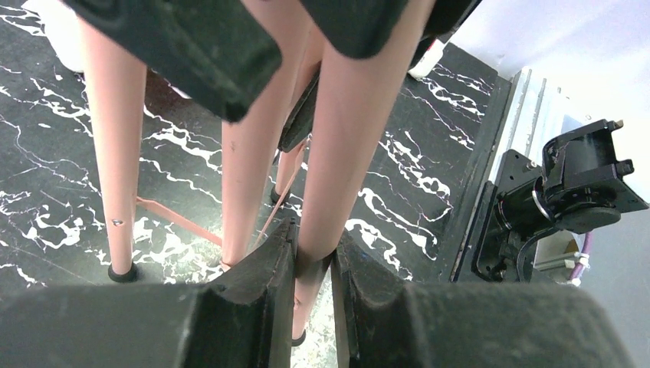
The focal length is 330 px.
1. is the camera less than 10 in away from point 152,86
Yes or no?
no
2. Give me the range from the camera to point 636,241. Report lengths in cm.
about 46.5 cm
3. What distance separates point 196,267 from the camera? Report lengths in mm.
about 302 mm
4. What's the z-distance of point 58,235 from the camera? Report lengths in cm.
about 28.3 cm
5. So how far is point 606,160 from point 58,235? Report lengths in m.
about 0.481 m
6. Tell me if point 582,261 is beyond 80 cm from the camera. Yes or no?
no
